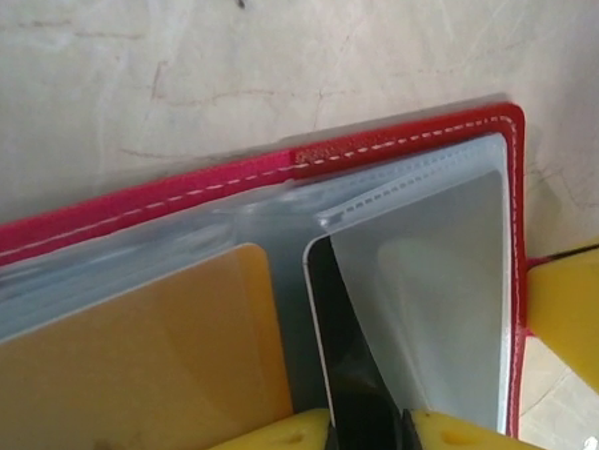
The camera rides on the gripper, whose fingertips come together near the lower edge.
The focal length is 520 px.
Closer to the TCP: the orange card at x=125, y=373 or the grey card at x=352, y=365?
Go with the grey card.
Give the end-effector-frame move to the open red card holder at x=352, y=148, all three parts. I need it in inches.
Move the gripper 0.2 inches to the left, 1.9 inches up and 0.8 inches forward.
